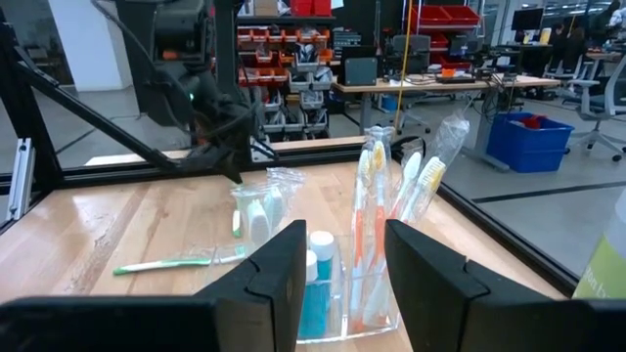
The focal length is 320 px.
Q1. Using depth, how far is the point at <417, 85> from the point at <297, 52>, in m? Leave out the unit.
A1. 0.930

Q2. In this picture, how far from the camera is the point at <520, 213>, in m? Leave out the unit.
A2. 2.152

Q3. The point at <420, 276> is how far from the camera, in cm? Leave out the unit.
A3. 7.8

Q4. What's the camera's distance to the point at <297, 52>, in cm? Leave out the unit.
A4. 221.7

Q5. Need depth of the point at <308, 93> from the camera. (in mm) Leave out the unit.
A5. 2364

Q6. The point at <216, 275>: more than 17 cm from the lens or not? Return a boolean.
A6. true

